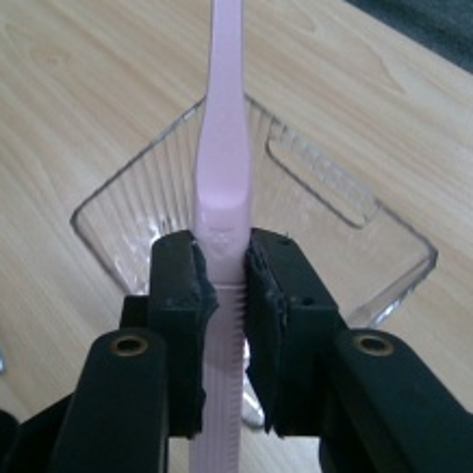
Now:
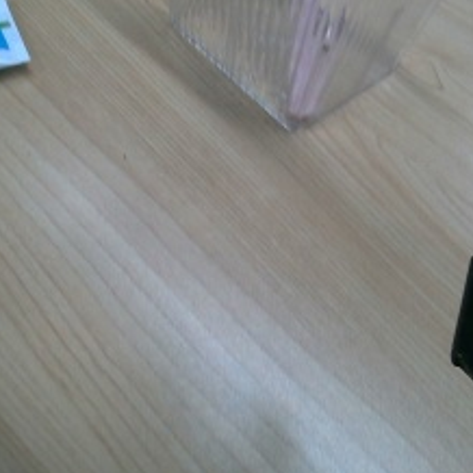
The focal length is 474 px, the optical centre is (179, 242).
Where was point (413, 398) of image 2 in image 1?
out of view
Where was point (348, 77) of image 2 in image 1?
hidden
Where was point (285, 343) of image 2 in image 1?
out of view
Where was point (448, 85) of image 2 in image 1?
hidden
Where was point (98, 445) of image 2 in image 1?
out of view
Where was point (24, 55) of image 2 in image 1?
out of view
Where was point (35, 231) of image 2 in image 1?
out of view
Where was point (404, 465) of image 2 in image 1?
out of view
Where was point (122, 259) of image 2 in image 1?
out of view
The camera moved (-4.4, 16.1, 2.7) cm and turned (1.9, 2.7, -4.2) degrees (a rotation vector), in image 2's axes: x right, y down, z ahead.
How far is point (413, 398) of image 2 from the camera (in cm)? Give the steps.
In image 1: out of view, so can't triangulate
Depth by eye ~ 17.0 cm
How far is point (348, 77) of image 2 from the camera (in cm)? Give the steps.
In image 1: hidden, so can't triangulate
Depth by eye ~ 20.9 cm
